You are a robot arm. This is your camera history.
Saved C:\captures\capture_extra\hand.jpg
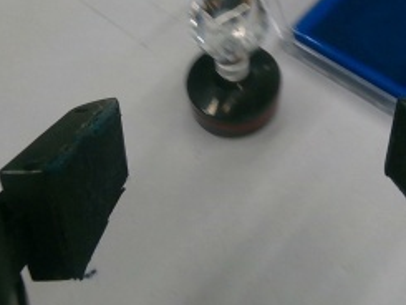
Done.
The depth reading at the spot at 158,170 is 200 millimeters.
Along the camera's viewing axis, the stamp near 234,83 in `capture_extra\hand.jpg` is 184 millimeters out.
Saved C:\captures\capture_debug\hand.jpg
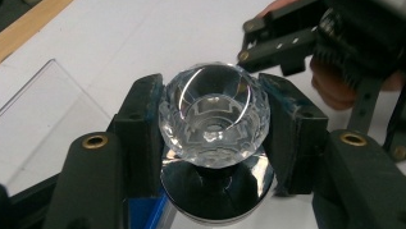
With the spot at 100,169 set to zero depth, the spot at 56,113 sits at 164 millimeters.
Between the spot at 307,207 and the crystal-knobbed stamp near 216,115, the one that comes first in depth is the crystal-knobbed stamp near 216,115.
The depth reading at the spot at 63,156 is 273 millimeters.
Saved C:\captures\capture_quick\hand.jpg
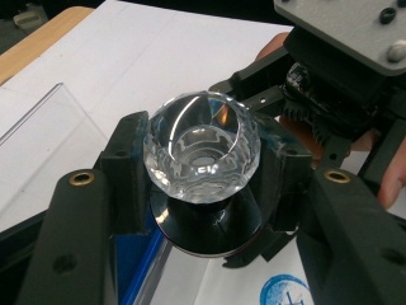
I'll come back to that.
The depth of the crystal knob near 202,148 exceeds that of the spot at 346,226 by 42 millimeters.
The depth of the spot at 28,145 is 200 millimeters.
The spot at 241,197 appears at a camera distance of 110 millimeters.
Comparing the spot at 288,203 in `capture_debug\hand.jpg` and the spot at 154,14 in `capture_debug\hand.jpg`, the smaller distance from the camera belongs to the spot at 288,203 in `capture_debug\hand.jpg`.
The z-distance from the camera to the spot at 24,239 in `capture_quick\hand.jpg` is 67 millimeters.
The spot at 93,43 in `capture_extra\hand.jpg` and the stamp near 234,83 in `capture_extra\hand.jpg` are 113 millimeters apart.
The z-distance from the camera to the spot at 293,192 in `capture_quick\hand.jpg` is 87 millimeters.
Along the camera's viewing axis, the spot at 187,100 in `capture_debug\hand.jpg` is 100 millimeters out.
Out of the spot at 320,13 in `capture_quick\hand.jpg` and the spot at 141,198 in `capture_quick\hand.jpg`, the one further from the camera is the spot at 320,13 in `capture_quick\hand.jpg`.
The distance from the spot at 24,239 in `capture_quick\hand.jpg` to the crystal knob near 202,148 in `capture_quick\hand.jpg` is 63 millimeters.
